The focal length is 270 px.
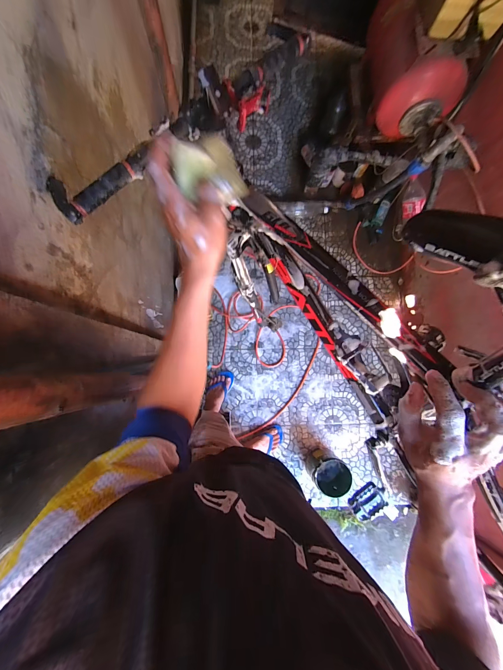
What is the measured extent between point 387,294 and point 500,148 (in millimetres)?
743

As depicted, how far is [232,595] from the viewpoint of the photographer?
0.589ft

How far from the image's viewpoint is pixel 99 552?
0.159m

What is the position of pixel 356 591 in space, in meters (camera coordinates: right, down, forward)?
(0.092, 0.226, 0.237)

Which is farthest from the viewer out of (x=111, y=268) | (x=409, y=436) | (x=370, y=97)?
(x=370, y=97)

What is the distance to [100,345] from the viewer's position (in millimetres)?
521

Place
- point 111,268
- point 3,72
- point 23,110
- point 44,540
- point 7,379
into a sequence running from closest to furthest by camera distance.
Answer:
point 44,540 < point 7,379 < point 3,72 < point 23,110 < point 111,268

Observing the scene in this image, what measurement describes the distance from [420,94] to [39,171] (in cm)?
134.0

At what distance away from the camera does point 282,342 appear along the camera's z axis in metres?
1.477

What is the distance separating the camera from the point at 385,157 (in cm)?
132.8

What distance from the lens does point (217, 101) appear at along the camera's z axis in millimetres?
483

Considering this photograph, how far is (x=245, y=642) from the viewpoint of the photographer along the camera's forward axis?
0.517 feet

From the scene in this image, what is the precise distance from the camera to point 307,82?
65.72 inches

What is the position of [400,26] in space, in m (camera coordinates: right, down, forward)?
(0.558, -1.158, 1.006)

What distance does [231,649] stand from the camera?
0.151m

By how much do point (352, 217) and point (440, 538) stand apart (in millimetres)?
1565

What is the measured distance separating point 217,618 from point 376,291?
1.638 metres

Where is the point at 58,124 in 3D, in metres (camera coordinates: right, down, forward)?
(-0.369, -0.402, 0.513)

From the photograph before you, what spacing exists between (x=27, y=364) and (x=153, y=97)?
1.155 metres

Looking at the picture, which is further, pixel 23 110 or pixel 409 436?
pixel 23 110

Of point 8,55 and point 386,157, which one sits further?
point 386,157

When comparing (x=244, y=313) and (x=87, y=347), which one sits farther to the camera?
(x=244, y=313)

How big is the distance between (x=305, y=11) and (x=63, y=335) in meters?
2.289
